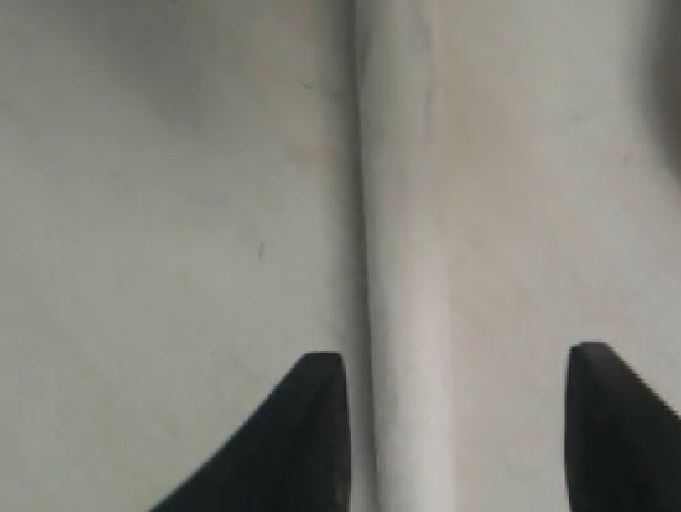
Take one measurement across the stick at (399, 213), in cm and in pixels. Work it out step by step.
Physical size ~ 1.3 cm
Edges: (365, 214), (439, 212)
Size in the image = sqrt((439 - 365)**2 + (214 - 212)**2) = 74 px
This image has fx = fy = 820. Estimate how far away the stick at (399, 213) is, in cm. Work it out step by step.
Depth = focal length * physical size / size in the image = 820 * 1.3 / 74 = 14.4 cm
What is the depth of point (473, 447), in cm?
16.1
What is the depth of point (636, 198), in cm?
15.2
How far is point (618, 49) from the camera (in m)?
0.147
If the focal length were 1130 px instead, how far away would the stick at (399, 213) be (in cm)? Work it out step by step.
Depth = focal length * physical size / size in the image = 1130 * 1.3 / 74 = 19.9 cm
